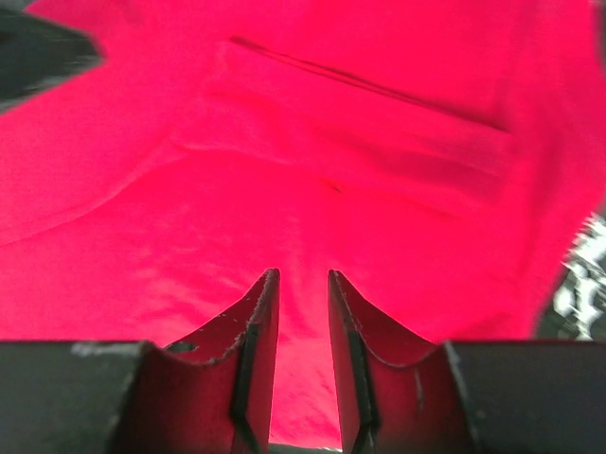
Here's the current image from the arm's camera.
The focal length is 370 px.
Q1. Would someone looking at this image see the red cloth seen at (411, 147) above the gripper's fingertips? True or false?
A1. true

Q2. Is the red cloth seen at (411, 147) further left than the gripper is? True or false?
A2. false

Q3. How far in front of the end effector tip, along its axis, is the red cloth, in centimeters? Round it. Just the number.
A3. 8

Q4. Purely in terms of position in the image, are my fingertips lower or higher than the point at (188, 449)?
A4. higher

